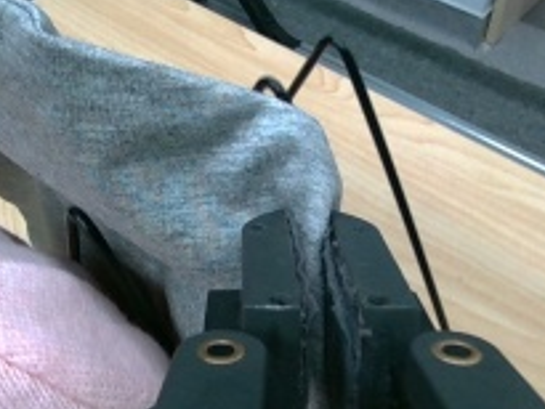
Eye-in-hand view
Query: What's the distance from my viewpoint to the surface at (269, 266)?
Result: 3.5 inches
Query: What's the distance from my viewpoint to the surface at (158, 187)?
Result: 5.0 inches
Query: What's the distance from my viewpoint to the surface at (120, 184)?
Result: 5.1 inches
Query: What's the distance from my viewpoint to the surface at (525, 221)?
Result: 13.6 inches
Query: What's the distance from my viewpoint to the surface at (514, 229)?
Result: 13.5 inches
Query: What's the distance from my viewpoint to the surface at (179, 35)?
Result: 19.0 inches
